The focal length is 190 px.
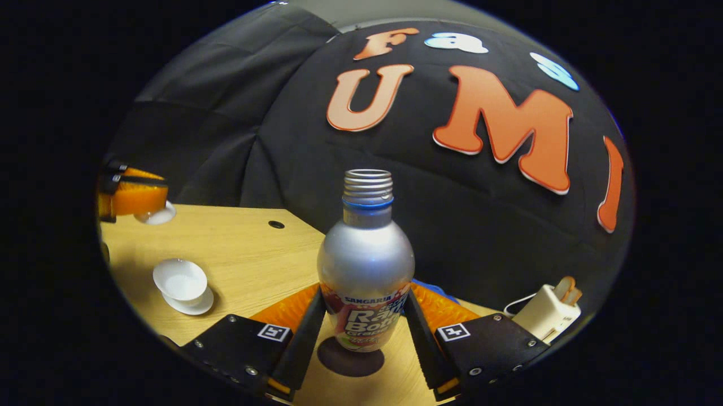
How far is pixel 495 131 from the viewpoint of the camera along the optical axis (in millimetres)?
278

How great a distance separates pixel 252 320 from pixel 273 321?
14 millimetres

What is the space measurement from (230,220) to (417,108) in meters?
0.619

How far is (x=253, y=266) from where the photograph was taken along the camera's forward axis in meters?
0.274

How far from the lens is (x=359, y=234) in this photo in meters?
0.091

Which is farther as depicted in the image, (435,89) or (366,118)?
(366,118)

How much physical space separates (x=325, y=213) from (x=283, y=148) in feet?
1.190

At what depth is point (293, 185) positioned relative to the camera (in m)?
0.632

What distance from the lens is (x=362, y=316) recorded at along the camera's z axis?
0.296 ft

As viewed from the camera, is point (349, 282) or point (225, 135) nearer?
point (349, 282)

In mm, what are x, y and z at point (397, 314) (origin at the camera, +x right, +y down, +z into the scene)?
(25, 86, 106)

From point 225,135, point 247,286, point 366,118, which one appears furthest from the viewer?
point 225,135

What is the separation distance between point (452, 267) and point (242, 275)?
44.1 centimetres

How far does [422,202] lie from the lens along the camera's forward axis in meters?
0.398

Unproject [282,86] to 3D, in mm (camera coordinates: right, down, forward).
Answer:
(-399, -682, 628)

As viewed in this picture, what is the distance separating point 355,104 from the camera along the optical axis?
1.587ft

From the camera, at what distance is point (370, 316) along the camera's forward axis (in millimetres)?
90
